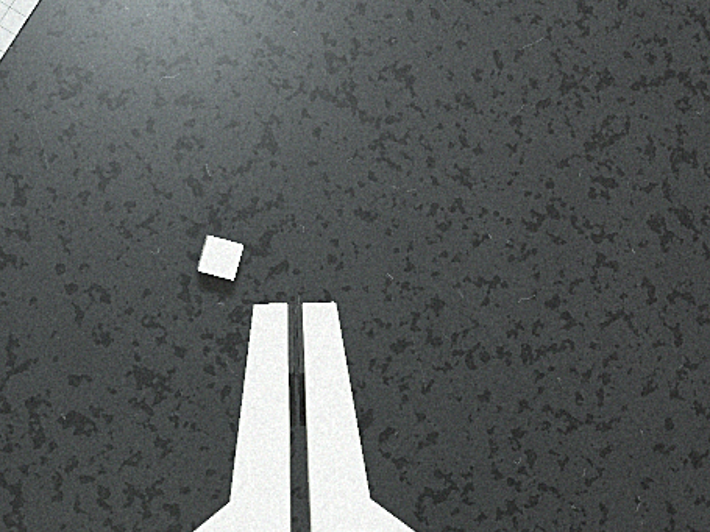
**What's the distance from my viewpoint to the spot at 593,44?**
0.500 m

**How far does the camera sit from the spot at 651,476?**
0.530 m

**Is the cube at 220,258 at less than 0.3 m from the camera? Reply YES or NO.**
NO

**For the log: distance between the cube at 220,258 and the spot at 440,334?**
0.163 m

